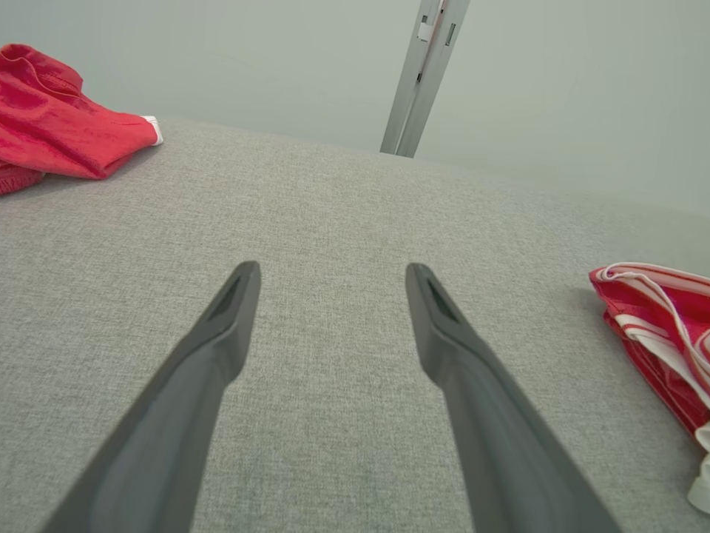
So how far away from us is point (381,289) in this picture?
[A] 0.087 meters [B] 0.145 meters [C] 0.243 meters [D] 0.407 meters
[C]
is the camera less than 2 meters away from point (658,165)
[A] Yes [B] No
[A]
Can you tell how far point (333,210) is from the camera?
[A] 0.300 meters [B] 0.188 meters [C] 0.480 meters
[A]
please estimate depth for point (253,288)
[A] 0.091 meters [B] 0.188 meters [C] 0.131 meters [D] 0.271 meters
[A]
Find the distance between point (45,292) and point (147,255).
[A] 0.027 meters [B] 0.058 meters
[B]
